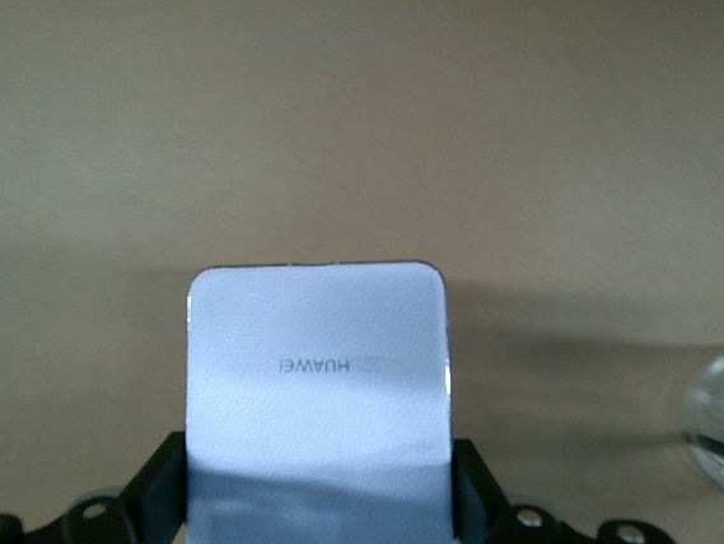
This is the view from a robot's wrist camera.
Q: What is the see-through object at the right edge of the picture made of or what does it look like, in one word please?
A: Glass
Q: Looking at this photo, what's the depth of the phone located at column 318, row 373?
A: approx. 13.4 cm
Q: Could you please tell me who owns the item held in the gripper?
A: Sorry, I can't tell who owns it from the photo.
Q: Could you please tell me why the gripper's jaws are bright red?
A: They're actually black.
